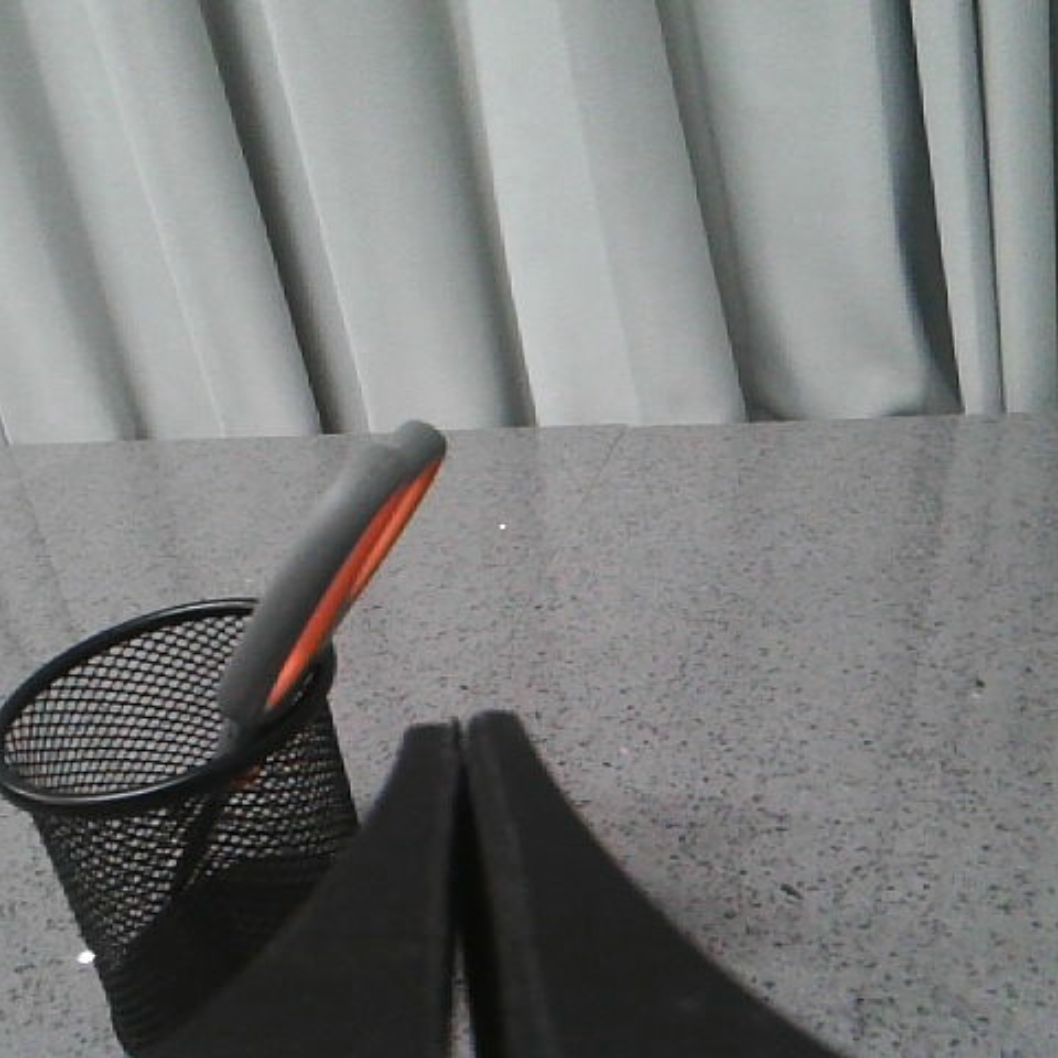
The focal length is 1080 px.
The true length of the scissors, not its pixel size, is 7.1 cm.
The distance from the camera to the bucket is 24.0 cm.
